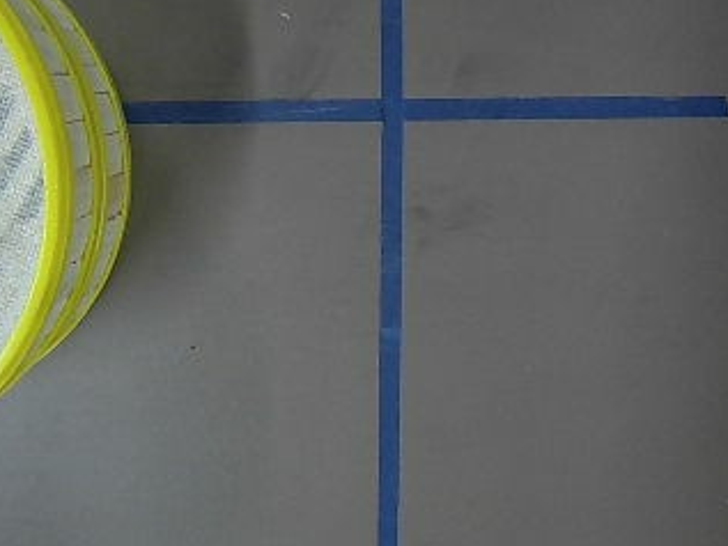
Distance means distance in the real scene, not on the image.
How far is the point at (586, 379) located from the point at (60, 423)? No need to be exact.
248 mm
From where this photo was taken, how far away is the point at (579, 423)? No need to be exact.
509 mm
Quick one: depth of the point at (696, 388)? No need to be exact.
509 mm
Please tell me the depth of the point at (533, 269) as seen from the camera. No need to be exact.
494 mm
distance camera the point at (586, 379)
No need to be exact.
505 mm
